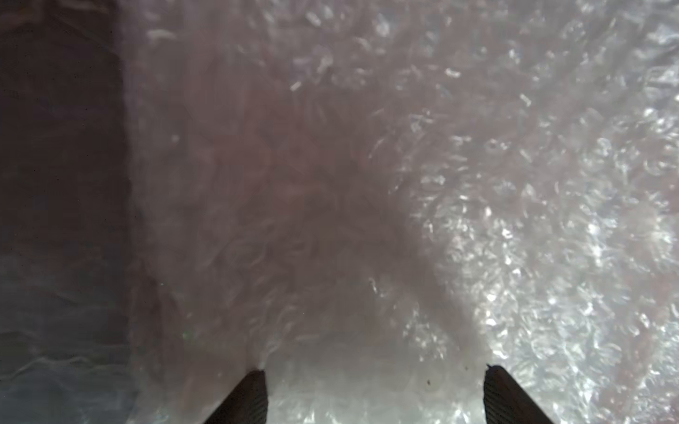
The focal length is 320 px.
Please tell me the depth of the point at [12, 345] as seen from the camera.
That's 99 mm.
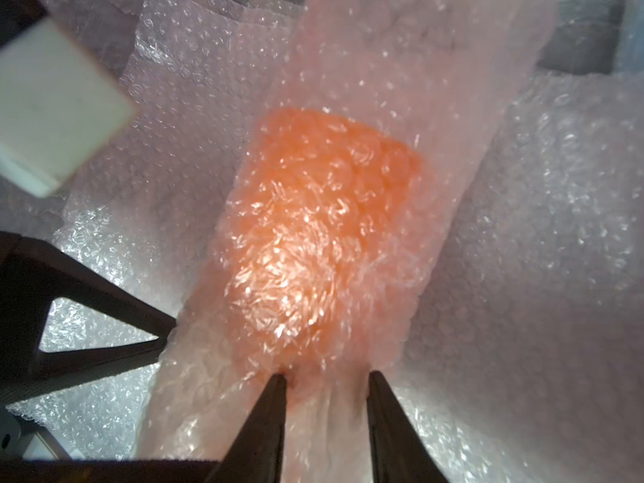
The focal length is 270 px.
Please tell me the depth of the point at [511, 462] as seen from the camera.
That's 127 mm.
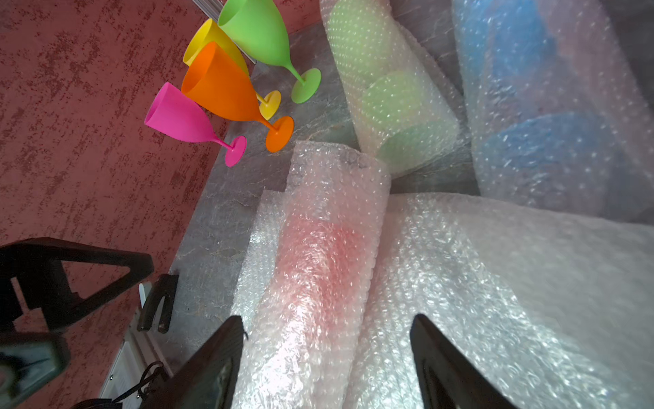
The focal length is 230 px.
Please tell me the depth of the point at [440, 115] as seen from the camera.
That's 207 mm.
